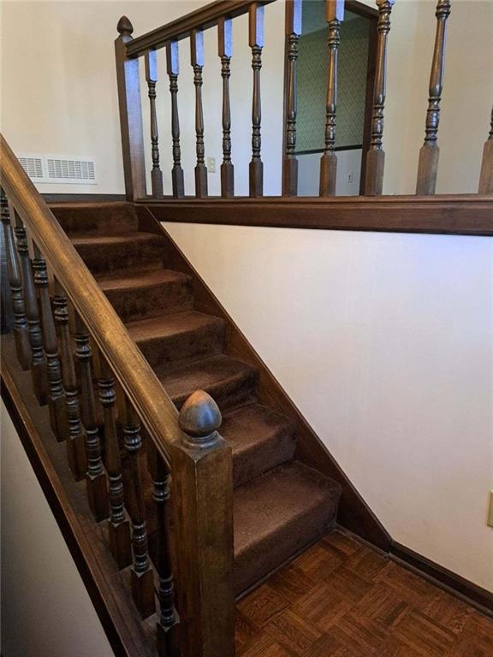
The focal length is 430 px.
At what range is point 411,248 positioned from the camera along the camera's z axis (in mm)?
1416

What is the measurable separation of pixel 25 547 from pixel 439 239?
6.24 ft

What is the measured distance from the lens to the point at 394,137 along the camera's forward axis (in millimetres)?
3641

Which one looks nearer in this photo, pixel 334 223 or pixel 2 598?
pixel 334 223

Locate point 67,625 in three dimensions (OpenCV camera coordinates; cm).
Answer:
(-62, 103, 150)

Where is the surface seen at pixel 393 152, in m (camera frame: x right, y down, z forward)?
(1.25, -1.49, 3.67)

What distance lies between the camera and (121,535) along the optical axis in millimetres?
1190

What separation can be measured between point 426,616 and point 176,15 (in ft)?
11.6

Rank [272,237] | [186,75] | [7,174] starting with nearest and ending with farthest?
[7,174] → [272,237] → [186,75]

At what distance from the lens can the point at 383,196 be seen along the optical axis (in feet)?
4.78

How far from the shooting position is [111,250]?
220 centimetres

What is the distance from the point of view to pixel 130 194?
2.50 m

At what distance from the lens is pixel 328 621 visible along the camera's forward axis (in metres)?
1.41

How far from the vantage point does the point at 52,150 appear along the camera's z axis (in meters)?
2.57

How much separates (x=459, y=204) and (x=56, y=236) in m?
1.14

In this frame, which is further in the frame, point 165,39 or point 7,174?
point 165,39

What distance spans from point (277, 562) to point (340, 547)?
0.29 meters

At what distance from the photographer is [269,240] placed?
1841 millimetres

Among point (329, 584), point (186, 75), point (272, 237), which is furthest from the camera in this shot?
point (186, 75)

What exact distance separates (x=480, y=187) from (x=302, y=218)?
629mm

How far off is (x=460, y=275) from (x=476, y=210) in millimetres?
197

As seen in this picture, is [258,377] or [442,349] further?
[258,377]

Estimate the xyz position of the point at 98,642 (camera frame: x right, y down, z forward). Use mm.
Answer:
(-444, 946, 1299)
